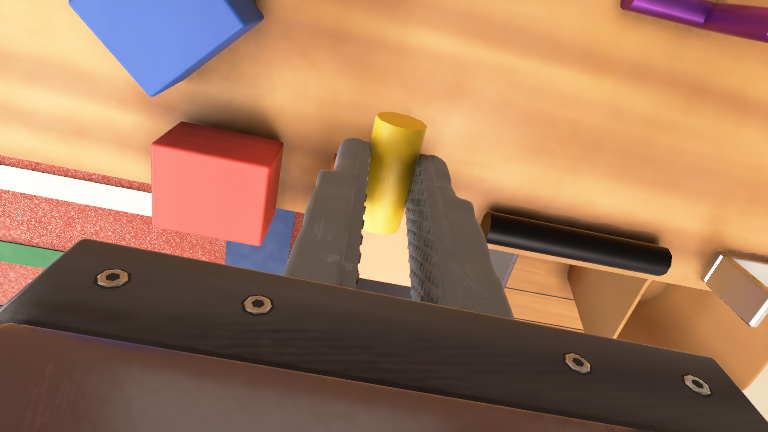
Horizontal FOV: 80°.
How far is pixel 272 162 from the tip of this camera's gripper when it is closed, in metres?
0.09

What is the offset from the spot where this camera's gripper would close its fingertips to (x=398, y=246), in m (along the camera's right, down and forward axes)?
(0.006, 0.033, 0.062)

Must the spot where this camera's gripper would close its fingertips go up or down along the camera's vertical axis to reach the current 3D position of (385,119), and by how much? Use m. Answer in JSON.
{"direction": "up", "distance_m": 0.019}

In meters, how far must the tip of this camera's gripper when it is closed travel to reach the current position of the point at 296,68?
0.10

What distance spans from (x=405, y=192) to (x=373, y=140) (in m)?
0.02

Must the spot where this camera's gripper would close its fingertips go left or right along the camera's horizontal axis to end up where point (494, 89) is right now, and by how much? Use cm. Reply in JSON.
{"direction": "right", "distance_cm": 6.0}

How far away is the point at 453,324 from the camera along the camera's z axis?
2.93 inches

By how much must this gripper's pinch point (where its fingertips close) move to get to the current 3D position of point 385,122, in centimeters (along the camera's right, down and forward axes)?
(-0.1, -1.8, -1.7)

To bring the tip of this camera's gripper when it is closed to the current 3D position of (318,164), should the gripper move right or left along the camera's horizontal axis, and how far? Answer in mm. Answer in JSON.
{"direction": "left", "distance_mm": 41}

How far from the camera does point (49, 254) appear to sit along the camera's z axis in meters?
1.19

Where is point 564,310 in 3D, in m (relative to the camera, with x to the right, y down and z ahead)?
(0.520, 0.272, 1.330)

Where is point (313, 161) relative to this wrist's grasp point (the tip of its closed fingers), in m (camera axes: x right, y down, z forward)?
(-0.044, -0.016, 0.092)

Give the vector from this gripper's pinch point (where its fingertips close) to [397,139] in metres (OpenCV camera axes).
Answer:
(0.003, -0.011, -0.016)

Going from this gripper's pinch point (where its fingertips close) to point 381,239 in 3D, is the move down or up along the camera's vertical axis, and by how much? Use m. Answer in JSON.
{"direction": "down", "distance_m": 0.029}

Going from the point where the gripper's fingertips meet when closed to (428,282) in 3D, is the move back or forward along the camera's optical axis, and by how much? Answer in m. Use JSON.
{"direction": "back", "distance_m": 0.066}

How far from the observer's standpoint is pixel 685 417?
0.222ft

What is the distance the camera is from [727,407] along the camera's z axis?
7.2 cm

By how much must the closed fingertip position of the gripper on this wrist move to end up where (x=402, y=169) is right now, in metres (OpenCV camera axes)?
(0.005, -0.001, -0.010)

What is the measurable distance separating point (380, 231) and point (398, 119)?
45 millimetres

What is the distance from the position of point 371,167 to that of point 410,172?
0.050 feet
